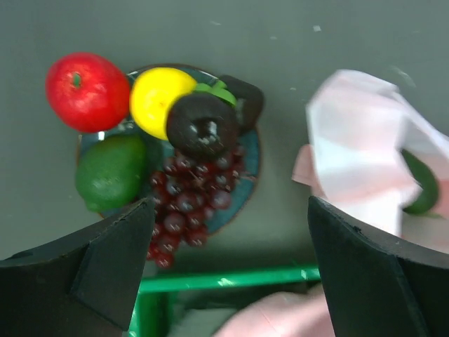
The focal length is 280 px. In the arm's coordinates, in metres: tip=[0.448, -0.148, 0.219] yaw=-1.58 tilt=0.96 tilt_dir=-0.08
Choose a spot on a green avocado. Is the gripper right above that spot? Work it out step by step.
Green avocado: pixel (112, 172)
Spot straight below the gripper: (219, 199)
Error right in the image ≈ -0.105 m
Error up in the image ≈ 0.027 m
Image right, in the arm's axes = (cos(yaw), sin(yaw)) = (cos(-1.58), sin(-1.58)) = (-0.009, -1.000)
Image up, in the arm's axes = (-sin(yaw), cos(yaw)) = (1.000, -0.009)
Move = error right · image right + error up · image up = -0.105 · (-0.009, -1.000) + 0.027 · (1.000, -0.009) = (0.028, 0.105) m
Target = tip + move = (0.448, -0.148) + (0.028, 0.105) = (0.476, -0.043) m
Length of the move = √(0.028² + 0.105²) = 0.109 m
Lined up (within 0.02 m)? 0.109 ≥ 0.02, so no
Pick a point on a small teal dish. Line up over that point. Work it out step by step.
Small teal dish: pixel (251, 161)
Spot straight below the gripper: (219, 199)
Error right in the image ≈ 0.040 m
Error up in the image ≈ 0.044 m
Image right, in the arm's axes = (cos(yaw), sin(yaw)) = (cos(-1.58), sin(-1.58)) = (-0.009, -1.000)
Image up, in the arm's axes = (-sin(yaw), cos(yaw)) = (1.000, -0.009)
Move = error right · image right + error up · image up = 0.040 · (-0.009, -1.000) + 0.044 · (1.000, -0.009) = (0.044, -0.040) m
Target = tip + move = (0.448, -0.148) + (0.044, -0.040) = (0.492, -0.188) m
Length of the move = √(0.044² + (-0.040)²) = 0.059 m
Lined up to begin with (within 0.02 m)? 0.059 ≥ 0.02, so no
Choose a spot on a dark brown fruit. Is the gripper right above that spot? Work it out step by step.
Dark brown fruit: pixel (203, 125)
Spot straight below the gripper: (219, 199)
Error right in the image ≈ -0.016 m
Error up in the image ≈ 0.062 m
Image right, in the arm's axes = (cos(yaw), sin(yaw)) = (cos(-1.58), sin(-1.58)) = (-0.009, -1.000)
Image up, in the arm's axes = (-sin(yaw), cos(yaw)) = (1.000, -0.009)
Move = error right · image right + error up · image up = -0.016 · (-0.009, -1.000) + 0.062 · (1.000, -0.009) = (0.062, 0.015) m
Target = tip + move = (0.448, -0.148) + (0.062, 0.015) = (0.510, -0.133) m
Length of the move = √(0.062² + 0.015²) = 0.064 m
Lined up (within 0.02 m)? 0.064 ≥ 0.02, so no
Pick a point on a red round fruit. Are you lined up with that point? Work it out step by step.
Red round fruit: pixel (88, 90)
Spot straight below the gripper: (219, 199)
Error right in the image ≈ -0.122 m
Error up in the image ≈ 0.101 m
Image right, in the arm's axes = (cos(yaw), sin(yaw)) = (cos(-1.58), sin(-1.58)) = (-0.009, -1.000)
Image up, in the arm's axes = (-sin(yaw), cos(yaw)) = (1.000, -0.009)
Move = error right · image right + error up · image up = -0.122 · (-0.009, -1.000) + 0.101 · (1.000, -0.009) = (0.102, 0.121) m
Target = tip + move = (0.448, -0.148) + (0.102, 0.121) = (0.550, -0.027) m
Length of the move = √(0.102² + 0.121²) = 0.158 m
Lined up (within 0.02 m)? 0.158 ≥ 0.02, so no
